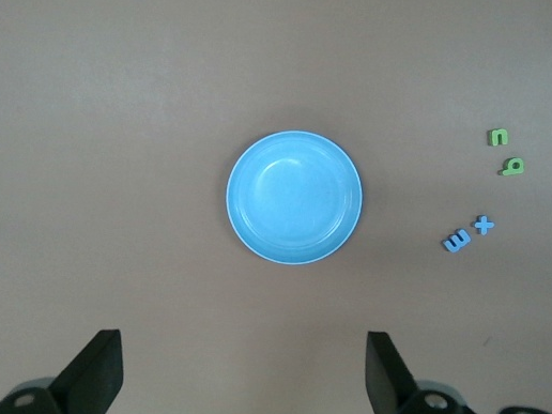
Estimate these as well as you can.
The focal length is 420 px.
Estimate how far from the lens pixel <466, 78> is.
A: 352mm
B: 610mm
B

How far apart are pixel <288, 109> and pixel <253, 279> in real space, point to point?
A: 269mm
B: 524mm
A

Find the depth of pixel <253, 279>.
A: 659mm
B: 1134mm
A

